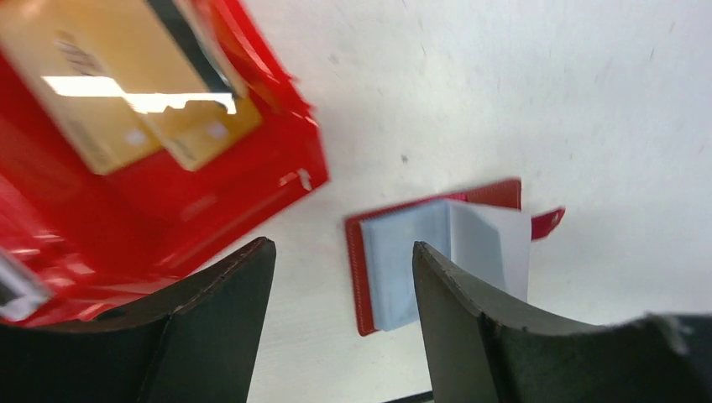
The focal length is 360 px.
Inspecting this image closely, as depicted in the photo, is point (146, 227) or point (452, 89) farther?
point (452, 89)

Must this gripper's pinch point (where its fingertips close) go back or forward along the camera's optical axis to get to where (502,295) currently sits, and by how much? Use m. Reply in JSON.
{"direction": "back", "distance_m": 0.060}

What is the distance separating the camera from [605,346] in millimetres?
39

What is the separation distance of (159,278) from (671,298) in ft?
1.812

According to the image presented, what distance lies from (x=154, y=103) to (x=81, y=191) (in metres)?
0.058

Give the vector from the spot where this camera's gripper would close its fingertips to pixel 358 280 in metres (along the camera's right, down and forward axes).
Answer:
(0.008, 0.041, 0.134)

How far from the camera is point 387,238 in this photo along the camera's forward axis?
0.277 meters

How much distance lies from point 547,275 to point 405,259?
0.548 feet

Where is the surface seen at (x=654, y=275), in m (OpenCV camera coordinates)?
(0.346, 0.080, 0.413)

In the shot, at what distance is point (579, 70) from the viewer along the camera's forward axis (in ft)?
0.989

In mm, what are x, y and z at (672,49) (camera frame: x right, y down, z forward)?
(292, -143, 328)

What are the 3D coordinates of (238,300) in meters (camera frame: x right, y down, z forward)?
(-0.034, 0.028, 0.107)

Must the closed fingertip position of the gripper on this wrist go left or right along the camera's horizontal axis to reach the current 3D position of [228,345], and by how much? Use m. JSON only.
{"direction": "left", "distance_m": 0.029}

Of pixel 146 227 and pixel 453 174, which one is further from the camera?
pixel 453 174

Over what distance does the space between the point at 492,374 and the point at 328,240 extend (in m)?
0.210

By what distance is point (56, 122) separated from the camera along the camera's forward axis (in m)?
0.190

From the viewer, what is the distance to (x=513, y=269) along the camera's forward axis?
0.240 m

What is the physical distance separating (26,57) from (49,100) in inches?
0.81

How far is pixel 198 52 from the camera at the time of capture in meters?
0.197

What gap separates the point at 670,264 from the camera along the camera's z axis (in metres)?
0.417

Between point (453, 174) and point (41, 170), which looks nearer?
point (41, 170)

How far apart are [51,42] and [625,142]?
1.438ft

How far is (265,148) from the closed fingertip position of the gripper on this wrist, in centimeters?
10.9

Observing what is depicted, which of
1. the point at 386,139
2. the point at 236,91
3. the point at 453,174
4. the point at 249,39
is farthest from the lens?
the point at 453,174

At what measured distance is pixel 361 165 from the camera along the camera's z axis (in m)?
0.261

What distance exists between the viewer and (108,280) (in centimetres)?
15.9

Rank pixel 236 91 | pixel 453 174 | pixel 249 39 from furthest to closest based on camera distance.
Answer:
pixel 453 174 → pixel 236 91 → pixel 249 39
